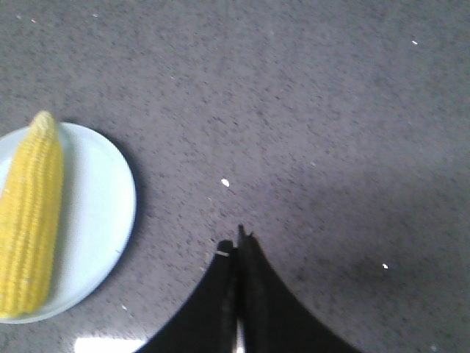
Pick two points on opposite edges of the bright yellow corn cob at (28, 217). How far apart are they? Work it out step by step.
True size ~ 17.7 cm
Opposite edges: (17, 315), (40, 111)
Size in the image = sqrt((40 - 17)**2 + (315 - 111)**2) = 205 px
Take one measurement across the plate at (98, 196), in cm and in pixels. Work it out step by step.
True size ~ 15.6 cm
Opposite edges: (53, 315), (107, 139)
Size in the image = sqrt((107 - 53)**2 + (315 - 139)**2) = 184 px
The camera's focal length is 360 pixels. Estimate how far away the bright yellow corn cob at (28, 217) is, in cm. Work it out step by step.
Depth = focal length * true size / size in the image = 360 * 17.7 / 205 = 31.1 cm
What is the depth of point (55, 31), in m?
0.42
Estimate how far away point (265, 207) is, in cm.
32.8
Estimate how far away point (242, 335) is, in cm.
9.6
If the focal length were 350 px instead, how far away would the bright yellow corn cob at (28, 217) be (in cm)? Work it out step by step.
Depth = focal length * true size / size in the image = 350 * 17.7 / 205 = 30.2 cm
